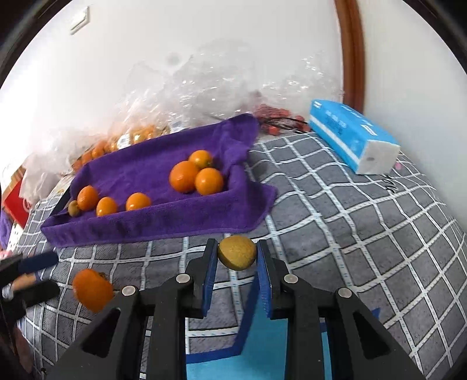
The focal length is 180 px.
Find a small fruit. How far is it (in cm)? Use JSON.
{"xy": [210, 181], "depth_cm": 18.8}
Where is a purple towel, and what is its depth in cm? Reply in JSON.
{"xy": [141, 168], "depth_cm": 29.3}
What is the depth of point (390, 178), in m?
0.189
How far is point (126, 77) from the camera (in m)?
0.294
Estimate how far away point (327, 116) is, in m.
0.237
